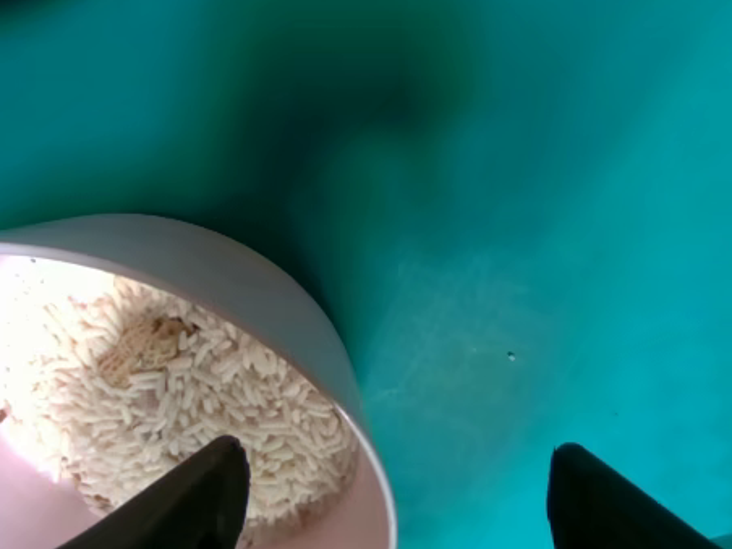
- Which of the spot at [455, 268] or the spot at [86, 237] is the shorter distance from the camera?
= spot at [86, 237]
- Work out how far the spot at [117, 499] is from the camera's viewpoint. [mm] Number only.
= 146
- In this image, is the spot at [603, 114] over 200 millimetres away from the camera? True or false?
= False.
